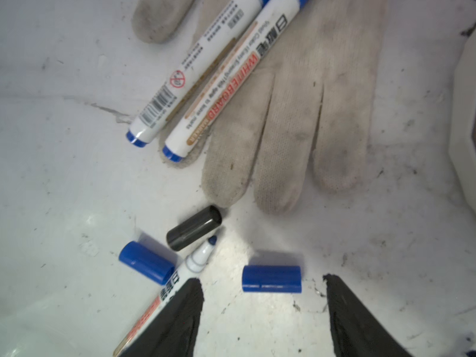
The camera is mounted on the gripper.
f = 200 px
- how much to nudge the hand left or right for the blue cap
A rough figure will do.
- Right by 7 millimeters.
